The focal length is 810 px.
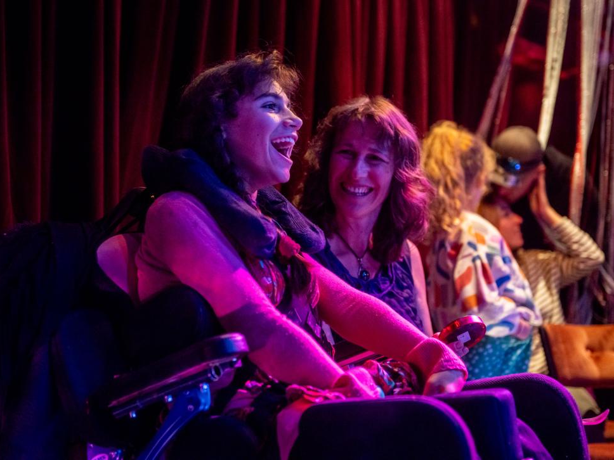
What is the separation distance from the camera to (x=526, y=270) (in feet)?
11.8

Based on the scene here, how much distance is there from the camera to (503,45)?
376 cm

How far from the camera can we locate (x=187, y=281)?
137cm

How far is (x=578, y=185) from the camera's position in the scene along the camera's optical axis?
3.65 metres

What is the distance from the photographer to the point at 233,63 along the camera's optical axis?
5.59 feet

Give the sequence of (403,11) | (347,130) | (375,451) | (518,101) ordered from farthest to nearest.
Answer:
(518,101) > (403,11) > (347,130) > (375,451)

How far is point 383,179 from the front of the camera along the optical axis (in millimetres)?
2279

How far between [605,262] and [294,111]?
184 centimetres

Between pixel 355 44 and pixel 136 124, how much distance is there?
1074mm

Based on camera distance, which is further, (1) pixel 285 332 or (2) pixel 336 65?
(2) pixel 336 65

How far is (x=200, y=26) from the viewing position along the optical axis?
8.07ft

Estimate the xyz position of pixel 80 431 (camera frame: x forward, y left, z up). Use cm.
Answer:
(131, 37, -33)

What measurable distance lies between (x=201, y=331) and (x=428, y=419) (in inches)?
15.4

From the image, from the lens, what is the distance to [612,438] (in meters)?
2.85

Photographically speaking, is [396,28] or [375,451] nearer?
[375,451]

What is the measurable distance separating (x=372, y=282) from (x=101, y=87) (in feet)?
3.01

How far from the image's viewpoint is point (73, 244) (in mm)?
1469

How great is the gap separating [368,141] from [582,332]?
1.31 meters

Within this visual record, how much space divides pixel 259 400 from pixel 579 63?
9.56ft

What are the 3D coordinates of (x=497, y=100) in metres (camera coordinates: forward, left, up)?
(3.71, -0.88, 0.60)

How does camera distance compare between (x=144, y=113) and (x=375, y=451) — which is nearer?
(x=375, y=451)

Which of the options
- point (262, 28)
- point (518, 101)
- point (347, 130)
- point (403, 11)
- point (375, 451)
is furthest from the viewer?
point (518, 101)

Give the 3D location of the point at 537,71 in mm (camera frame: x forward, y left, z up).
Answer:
(3830, -1095, 752)
